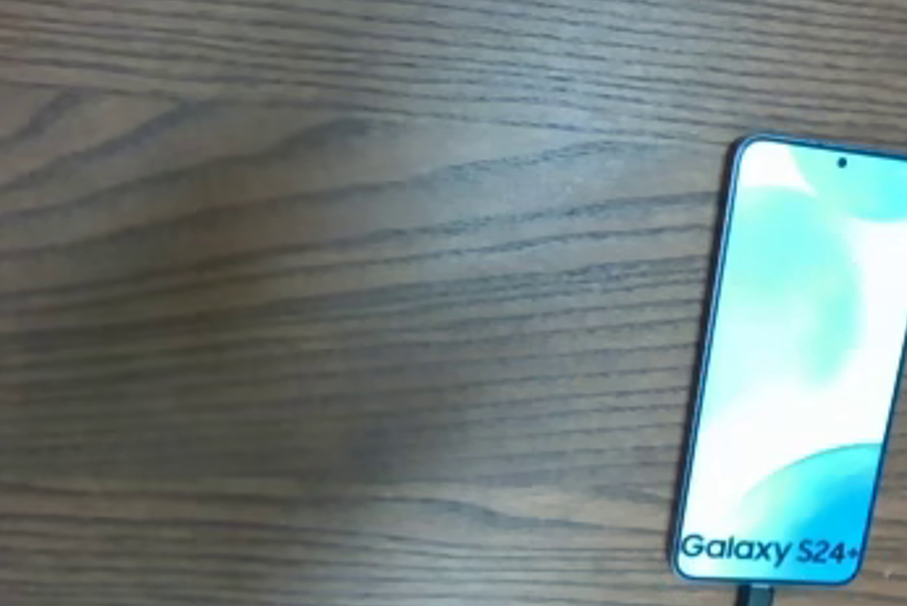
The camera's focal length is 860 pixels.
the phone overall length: 15.6 centimeters.
